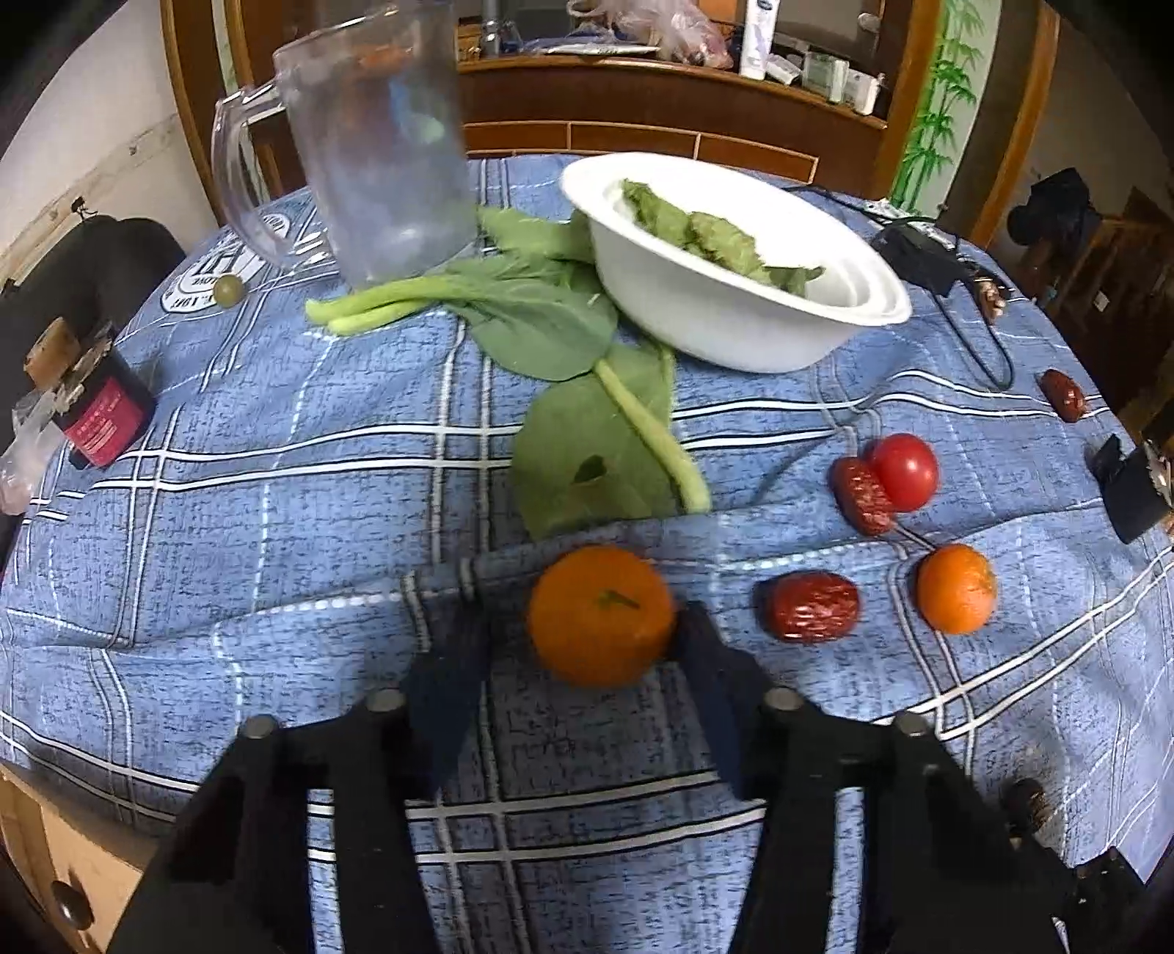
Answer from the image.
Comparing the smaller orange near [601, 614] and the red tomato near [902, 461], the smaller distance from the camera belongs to the smaller orange.
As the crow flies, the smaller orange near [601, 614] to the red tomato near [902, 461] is 5 in.
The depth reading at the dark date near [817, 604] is 4 in.
